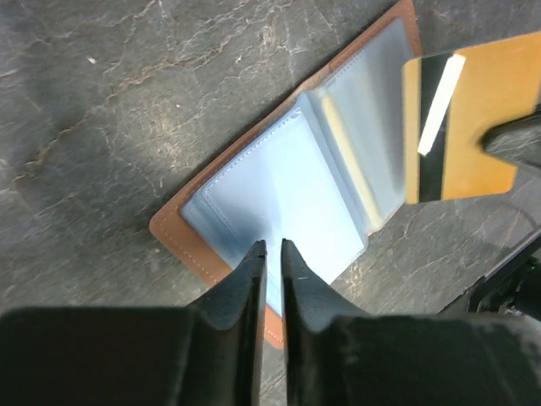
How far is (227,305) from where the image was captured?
0.263 feet

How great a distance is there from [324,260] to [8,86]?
14.6 centimetres

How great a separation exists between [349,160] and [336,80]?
39 millimetres

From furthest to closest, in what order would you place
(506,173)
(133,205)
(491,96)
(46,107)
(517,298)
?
(517,298), (506,173), (491,96), (133,205), (46,107)

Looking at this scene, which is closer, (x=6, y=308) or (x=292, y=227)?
(x=6, y=308)

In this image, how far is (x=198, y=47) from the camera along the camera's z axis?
11.9 cm

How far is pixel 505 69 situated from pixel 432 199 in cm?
7.2

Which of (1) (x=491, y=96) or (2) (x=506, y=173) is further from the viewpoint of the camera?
(2) (x=506, y=173)

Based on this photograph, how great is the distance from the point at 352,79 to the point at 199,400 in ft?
0.465

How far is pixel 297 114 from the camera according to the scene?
0.141 meters

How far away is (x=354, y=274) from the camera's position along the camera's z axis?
0.218 meters

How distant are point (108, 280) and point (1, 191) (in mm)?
47

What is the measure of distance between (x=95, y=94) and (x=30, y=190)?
0.036 metres

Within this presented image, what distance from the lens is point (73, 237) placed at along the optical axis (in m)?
0.117

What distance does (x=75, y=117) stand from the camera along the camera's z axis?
106mm

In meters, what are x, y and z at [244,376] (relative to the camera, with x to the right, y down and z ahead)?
(-0.006, 0.038, 0.074)

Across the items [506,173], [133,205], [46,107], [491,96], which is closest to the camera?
[46,107]

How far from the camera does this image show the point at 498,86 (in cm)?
14.4

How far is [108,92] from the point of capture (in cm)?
10.9

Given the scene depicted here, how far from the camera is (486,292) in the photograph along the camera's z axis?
35.4 centimetres

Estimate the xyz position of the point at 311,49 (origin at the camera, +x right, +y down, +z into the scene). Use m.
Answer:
(0.017, -0.066, 0.145)

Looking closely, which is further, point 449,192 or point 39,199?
point 449,192

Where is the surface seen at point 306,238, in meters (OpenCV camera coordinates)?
(0.017, 0.017, 0.166)
